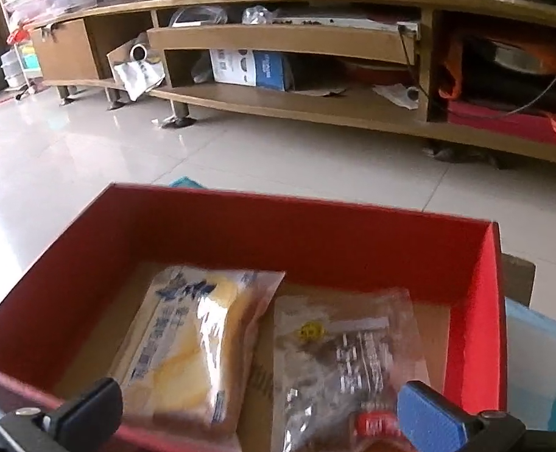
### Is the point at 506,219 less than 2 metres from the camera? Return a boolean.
True

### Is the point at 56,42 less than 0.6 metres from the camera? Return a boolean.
False

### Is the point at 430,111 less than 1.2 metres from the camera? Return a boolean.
True

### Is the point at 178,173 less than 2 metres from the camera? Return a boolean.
True

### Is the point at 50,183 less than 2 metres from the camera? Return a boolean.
True

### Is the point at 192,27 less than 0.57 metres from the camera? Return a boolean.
False

